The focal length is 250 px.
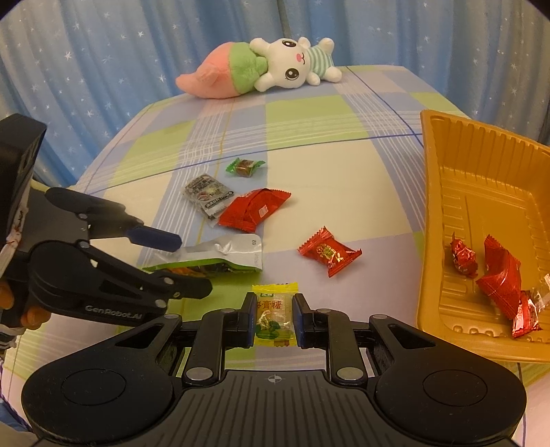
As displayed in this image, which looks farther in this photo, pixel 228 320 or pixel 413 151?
pixel 413 151

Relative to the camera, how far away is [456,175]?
0.252m

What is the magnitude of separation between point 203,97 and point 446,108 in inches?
21.08

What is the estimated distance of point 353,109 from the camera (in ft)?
1.270

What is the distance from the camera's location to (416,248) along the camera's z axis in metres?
0.212

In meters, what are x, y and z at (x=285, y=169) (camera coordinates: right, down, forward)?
(0.015, -0.086, 0.316)

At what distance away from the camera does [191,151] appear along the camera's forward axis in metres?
0.394

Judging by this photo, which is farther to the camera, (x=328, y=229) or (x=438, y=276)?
(x=328, y=229)

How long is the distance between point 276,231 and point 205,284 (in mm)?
93

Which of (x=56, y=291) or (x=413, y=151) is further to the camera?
(x=413, y=151)

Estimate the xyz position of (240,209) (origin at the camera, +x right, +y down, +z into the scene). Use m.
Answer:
(-0.033, -0.028, 0.252)

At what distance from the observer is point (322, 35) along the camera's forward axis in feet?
1.933

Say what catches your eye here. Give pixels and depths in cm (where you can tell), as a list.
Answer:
- plush rabbit (264, 67): 45.6 cm
- tray (447, 192): 24.1 cm
- blue curtain (102, 69): 58.7 cm
- yellow candy (275, 315): 13.8 cm
- pouch (220, 256): 22.5 cm
- red snacks (498, 275)

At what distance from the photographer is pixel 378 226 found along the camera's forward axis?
0.773 feet

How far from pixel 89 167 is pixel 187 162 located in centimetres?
31.9

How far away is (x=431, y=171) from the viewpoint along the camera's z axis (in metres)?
0.178

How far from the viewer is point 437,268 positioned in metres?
0.129

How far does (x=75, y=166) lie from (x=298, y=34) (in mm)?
1078
